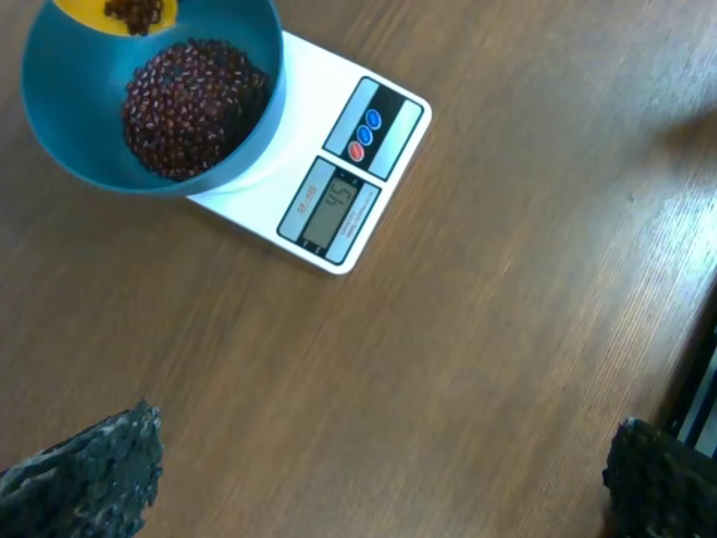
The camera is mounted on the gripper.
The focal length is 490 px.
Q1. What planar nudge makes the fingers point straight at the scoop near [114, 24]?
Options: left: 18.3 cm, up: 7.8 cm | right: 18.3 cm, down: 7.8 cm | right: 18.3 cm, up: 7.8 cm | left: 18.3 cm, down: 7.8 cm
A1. left: 18.3 cm, up: 7.8 cm

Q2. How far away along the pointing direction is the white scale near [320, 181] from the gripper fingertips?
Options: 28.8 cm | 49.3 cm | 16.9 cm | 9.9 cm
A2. 28.8 cm

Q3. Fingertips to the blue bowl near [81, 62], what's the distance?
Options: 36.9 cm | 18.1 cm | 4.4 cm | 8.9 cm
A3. 36.9 cm

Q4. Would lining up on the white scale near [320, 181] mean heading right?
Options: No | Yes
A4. No

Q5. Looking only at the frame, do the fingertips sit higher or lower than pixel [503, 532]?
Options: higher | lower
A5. higher

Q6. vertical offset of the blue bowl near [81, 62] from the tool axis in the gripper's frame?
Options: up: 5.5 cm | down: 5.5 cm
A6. up: 5.5 cm

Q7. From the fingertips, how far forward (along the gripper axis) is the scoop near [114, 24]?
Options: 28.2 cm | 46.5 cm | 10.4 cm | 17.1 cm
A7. 28.2 cm

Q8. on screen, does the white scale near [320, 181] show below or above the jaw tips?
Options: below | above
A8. above

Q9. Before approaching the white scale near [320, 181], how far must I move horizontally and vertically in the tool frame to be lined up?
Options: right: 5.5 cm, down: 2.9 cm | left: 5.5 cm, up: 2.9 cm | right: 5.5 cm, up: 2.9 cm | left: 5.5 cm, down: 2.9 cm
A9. left: 5.5 cm, down: 2.9 cm

